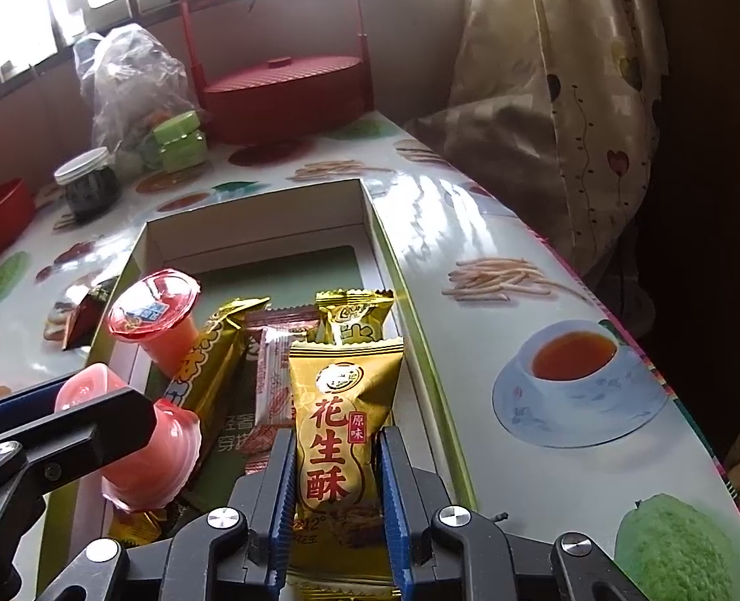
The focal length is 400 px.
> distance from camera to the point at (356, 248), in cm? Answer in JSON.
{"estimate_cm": 24.8}
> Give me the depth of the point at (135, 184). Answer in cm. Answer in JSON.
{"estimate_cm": 40.5}
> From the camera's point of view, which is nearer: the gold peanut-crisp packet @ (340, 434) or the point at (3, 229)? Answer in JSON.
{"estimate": "gold peanut-crisp packet @ (340, 434)"}
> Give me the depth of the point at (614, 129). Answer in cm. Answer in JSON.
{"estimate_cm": 48.7}
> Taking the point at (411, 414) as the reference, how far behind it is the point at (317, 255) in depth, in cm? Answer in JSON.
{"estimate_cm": 8.8}
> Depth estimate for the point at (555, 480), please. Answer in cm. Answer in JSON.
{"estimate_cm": 13.2}
